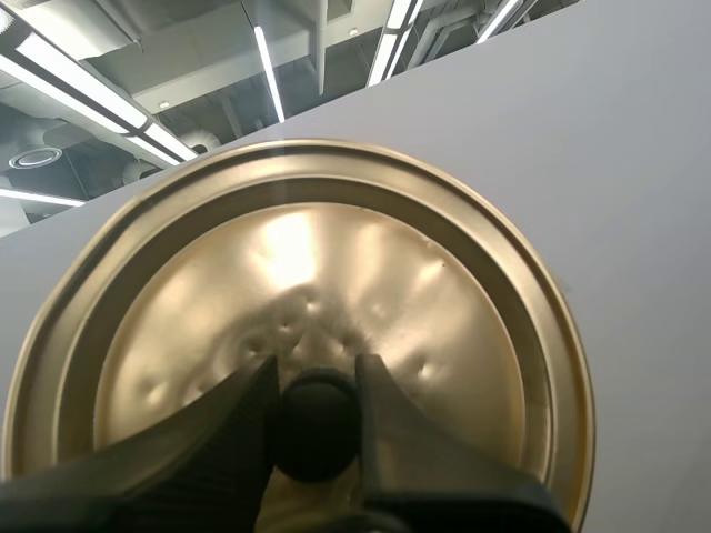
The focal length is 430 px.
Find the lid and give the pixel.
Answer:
[444,322]

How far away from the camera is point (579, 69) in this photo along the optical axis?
37.0cm

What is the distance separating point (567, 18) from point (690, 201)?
0.191 metres

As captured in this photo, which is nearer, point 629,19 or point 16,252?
point 16,252

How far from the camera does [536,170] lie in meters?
0.352

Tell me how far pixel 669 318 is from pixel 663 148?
142 mm

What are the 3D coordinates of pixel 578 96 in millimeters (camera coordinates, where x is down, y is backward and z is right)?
(-145, -365, 183)

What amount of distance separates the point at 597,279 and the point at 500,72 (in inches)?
7.48

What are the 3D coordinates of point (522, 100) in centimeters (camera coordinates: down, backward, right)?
(-13.9, -36.2, 13.4)

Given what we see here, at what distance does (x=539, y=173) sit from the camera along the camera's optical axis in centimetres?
35.2

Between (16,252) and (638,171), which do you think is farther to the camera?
(638,171)

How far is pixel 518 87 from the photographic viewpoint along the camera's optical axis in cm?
36.4

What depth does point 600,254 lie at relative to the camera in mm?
345

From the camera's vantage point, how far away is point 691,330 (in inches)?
13.40

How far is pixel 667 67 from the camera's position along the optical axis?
0.372m

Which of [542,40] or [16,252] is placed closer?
[16,252]

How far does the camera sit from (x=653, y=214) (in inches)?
13.79

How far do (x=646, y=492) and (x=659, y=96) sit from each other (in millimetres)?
322
